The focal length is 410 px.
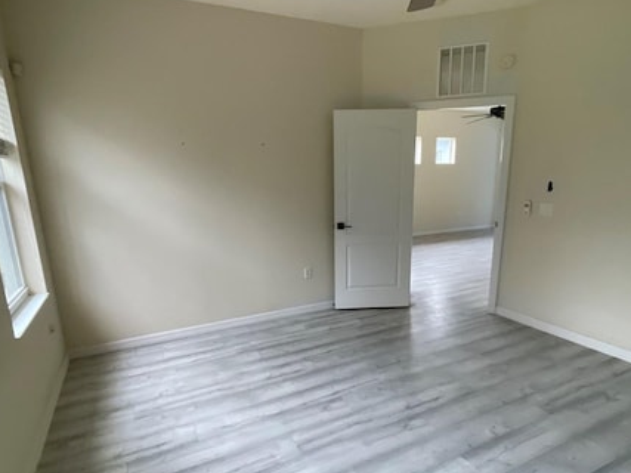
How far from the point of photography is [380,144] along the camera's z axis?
13.2 ft

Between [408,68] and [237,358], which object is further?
[408,68]

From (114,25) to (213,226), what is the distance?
162 centimetres

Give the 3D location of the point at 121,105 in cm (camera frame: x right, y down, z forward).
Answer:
(-145, -96, 315)

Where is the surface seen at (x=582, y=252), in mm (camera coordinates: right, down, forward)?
(2140, 140, 3234)

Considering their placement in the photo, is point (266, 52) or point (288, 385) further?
point (266, 52)

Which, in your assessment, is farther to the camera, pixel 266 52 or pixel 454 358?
pixel 266 52

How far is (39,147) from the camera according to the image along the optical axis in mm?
2955

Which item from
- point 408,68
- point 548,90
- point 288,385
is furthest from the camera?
point 408,68

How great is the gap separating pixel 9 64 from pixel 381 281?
11.3 feet

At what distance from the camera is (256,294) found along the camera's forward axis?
3.91 meters

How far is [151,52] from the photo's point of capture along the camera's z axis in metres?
3.22

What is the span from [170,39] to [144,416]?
275 centimetres

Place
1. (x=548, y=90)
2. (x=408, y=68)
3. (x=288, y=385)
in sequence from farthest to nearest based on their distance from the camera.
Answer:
(x=408, y=68)
(x=548, y=90)
(x=288, y=385)

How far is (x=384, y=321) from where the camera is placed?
388cm

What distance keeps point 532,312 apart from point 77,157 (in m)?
4.01

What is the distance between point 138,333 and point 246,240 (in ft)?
4.04

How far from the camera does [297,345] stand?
134 inches

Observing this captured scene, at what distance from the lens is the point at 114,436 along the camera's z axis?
224 cm

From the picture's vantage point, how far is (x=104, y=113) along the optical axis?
3106 mm

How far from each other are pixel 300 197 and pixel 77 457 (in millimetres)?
2713

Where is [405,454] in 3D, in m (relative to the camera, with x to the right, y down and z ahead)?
(0.47, 1.14, 2.02)

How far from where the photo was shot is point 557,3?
328 centimetres
